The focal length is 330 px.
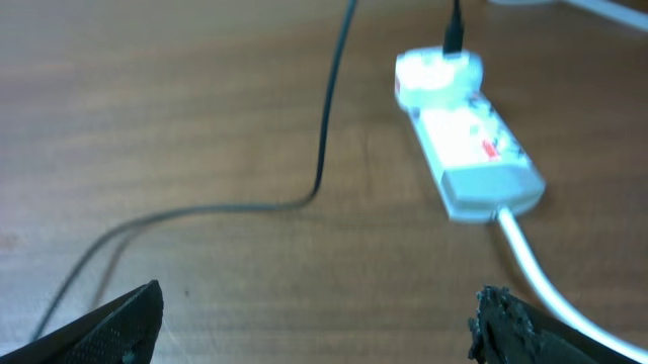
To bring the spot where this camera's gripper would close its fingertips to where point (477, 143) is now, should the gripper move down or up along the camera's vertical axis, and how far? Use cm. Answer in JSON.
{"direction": "up", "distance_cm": 6.3}

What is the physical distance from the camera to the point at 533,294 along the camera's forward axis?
0.615 ft

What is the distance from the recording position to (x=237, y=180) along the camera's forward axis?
282 millimetres

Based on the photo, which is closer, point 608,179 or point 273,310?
point 273,310

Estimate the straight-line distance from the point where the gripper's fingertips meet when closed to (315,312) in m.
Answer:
0.109

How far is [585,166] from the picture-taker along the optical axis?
0.820 feet

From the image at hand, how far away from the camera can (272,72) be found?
1.355ft

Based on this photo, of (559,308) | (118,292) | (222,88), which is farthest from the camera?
(222,88)

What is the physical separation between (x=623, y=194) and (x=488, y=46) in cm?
24.8

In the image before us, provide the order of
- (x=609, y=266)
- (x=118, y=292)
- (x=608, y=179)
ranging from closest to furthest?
1. (x=609, y=266)
2. (x=118, y=292)
3. (x=608, y=179)

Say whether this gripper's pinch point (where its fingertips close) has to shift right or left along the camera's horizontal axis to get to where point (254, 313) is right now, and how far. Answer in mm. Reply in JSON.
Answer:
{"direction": "left", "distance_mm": 40}

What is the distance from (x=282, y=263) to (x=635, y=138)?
299 mm

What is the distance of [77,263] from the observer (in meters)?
0.237

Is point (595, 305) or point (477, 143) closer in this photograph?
point (595, 305)

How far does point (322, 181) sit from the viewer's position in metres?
0.270

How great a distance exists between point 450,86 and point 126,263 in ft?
0.921

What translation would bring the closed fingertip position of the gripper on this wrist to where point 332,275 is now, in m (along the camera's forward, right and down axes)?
(0.115, 0.008, 0.026)

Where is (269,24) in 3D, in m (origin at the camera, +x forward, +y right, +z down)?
(0.519, -0.081, -0.248)

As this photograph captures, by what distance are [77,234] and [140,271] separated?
0.077 m

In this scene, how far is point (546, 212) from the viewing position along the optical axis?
225 mm

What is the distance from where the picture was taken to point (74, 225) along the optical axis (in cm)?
26.4

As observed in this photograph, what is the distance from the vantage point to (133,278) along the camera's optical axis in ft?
0.736

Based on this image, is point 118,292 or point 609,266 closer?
point 609,266

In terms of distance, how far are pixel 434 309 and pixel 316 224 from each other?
96 millimetres

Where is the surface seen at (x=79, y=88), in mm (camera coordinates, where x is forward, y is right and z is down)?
(442, -328, -126)

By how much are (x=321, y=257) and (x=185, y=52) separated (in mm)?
416

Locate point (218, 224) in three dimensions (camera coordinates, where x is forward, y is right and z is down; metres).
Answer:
(0.249, -0.078, 0.034)
